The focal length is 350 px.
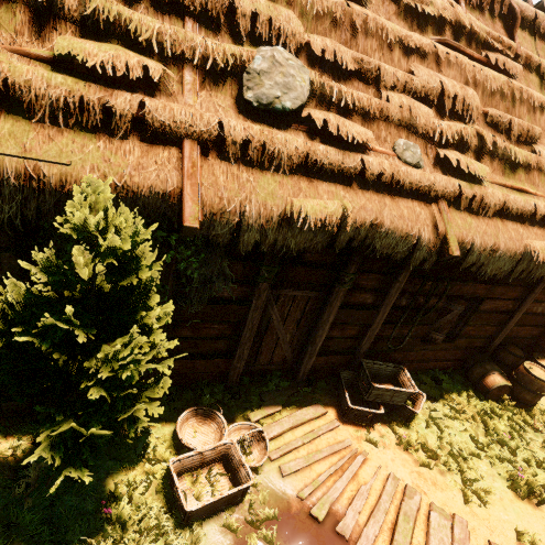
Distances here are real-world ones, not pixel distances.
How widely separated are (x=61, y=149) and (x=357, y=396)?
634 cm

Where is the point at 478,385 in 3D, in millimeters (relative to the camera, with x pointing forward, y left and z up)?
(8223, -4773, -2648)

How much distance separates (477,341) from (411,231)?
15.8 ft

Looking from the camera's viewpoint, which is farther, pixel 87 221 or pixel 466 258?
pixel 466 258

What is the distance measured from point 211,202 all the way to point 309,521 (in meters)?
4.34

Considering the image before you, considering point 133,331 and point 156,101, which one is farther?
point 156,101

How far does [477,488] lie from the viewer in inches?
230

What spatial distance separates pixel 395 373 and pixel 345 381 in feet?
3.25

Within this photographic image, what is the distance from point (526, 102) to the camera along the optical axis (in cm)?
759

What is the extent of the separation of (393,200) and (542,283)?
498 centimetres

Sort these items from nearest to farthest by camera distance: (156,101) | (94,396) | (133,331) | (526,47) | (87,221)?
(87,221), (94,396), (133,331), (156,101), (526,47)

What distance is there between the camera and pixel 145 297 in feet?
11.5

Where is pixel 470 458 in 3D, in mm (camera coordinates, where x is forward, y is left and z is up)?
(6397, -3602, -3398)

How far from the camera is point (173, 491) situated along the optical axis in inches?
172

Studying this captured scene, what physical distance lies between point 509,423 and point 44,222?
9184 millimetres

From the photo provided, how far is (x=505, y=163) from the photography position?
6.87 m

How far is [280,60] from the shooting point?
180 inches

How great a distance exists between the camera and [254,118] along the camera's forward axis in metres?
4.48

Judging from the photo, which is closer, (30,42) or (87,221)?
(87,221)

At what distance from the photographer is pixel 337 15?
5445mm

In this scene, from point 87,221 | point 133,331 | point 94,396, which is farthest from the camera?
point 133,331

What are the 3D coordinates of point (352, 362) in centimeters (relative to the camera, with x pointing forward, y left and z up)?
(707, -161, -183)

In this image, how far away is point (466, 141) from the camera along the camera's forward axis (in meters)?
6.31
